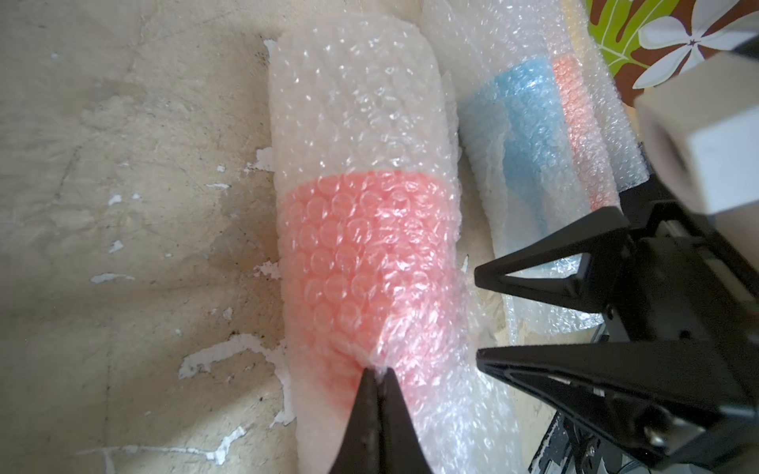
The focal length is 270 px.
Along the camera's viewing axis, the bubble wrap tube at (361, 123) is 10.8 cm out.
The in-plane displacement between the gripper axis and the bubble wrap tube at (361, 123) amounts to 0.7 cm to the left and 7.7 cm up.
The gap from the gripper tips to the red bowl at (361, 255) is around 4.4 cm.
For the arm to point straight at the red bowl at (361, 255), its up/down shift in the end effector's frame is 3.8 cm up.
